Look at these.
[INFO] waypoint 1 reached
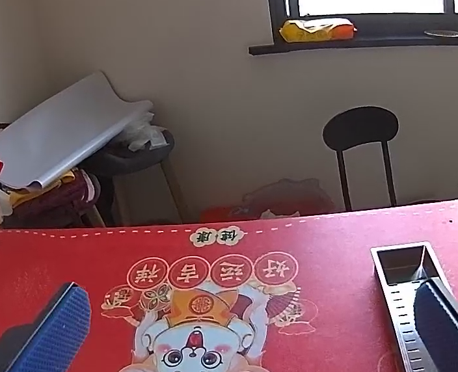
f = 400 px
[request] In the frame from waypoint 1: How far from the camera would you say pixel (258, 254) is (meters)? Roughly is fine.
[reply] The depth is 0.68 m.
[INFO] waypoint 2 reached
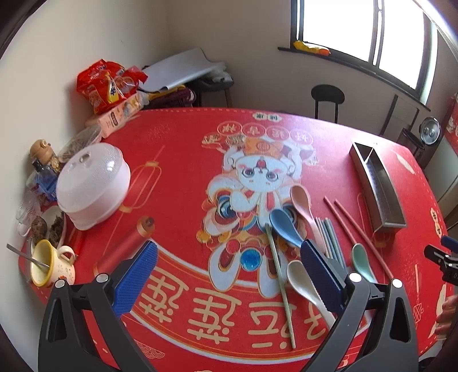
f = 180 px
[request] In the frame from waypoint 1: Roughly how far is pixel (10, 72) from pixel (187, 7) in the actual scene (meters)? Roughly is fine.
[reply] Around 0.63 m.
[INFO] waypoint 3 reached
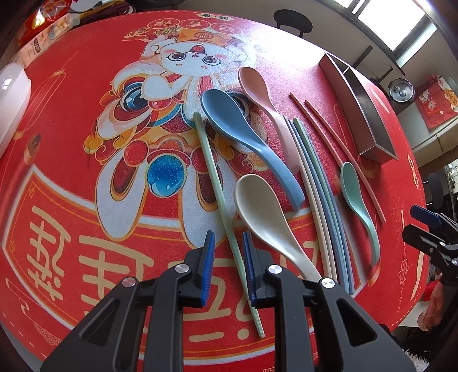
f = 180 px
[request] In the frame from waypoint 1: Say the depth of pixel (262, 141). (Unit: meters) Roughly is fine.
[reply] I'd estimate 1.44 m.
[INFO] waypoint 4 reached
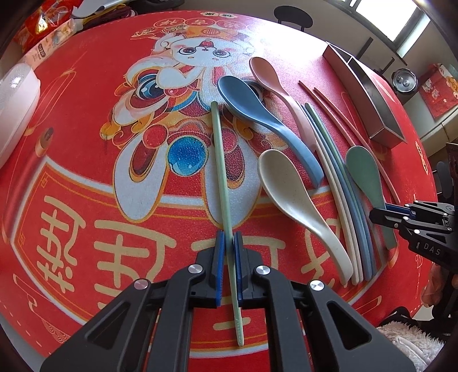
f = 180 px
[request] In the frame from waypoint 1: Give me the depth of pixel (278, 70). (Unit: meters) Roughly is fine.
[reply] That's 1.32 m.
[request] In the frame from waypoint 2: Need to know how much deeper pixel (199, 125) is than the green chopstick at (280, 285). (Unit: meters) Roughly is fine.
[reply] by 0.29 m
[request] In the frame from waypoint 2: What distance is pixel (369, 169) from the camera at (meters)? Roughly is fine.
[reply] Maybe 0.39 m.
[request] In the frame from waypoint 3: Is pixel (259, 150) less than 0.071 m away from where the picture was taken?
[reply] No
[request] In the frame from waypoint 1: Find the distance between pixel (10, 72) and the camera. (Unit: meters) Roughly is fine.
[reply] Maybe 1.14 m.
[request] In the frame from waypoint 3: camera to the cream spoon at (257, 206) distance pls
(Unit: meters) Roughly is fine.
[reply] Close to 0.14 m.
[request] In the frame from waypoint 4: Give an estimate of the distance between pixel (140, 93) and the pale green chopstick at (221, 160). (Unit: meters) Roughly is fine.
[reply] That's roughly 0.13 m.
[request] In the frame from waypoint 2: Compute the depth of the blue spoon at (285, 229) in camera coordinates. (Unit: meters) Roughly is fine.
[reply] Close to 0.28 m.
